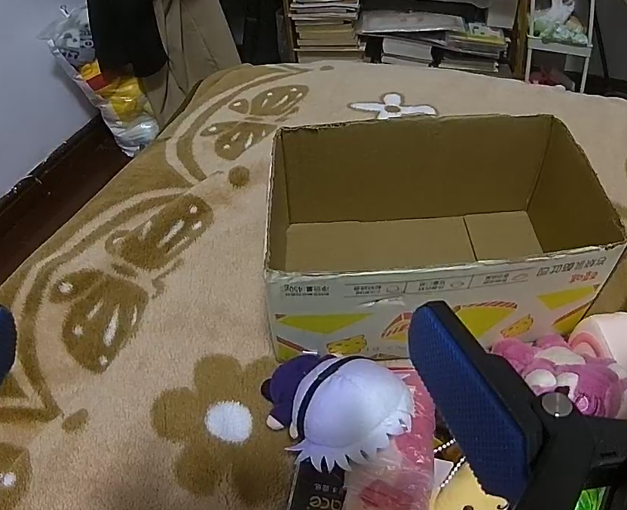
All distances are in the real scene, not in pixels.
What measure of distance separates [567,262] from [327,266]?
0.656ft

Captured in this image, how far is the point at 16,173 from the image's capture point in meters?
1.086

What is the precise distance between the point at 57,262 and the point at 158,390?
19.8 cm

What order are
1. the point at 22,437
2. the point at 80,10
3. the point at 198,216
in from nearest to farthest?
the point at 22,437 < the point at 198,216 < the point at 80,10

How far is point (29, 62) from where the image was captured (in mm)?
1002

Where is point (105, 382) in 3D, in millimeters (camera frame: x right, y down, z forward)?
(-156, 106, 329)

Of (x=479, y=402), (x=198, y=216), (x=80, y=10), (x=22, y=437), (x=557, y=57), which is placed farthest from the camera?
(x=557, y=57)

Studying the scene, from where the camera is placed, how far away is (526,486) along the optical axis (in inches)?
2.45

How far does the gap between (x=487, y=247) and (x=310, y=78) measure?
0.408m

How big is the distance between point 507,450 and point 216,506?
0.243 meters

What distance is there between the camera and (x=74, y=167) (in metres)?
1.266

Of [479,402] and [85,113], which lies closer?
[479,402]

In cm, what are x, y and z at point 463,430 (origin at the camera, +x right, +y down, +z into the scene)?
(3.2, 3.6, 8.8)

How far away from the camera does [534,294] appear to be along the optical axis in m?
0.286

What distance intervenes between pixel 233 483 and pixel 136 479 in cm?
6.4

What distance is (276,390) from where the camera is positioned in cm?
30.0

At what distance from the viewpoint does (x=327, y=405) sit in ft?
0.833

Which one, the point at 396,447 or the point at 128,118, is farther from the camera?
the point at 128,118

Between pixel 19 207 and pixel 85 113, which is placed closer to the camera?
pixel 19 207

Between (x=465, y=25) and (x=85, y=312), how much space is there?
122.0 cm

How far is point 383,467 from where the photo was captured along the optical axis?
0.812ft

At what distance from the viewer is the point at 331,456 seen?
0.243m

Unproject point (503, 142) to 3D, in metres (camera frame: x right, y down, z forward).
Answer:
(0.164, -0.086, 0.363)
